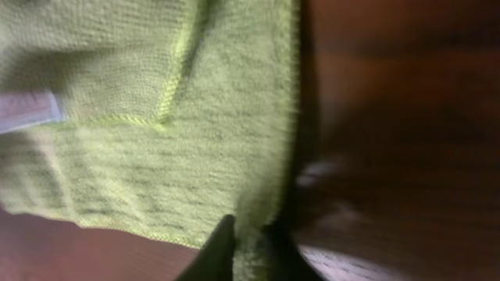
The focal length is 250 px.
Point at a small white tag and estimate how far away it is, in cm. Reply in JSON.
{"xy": [28, 108], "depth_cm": 15.0}
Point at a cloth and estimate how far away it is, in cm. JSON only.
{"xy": [167, 72], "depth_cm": 9.8}
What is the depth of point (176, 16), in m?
0.088
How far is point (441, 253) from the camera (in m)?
0.068
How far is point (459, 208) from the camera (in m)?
0.063
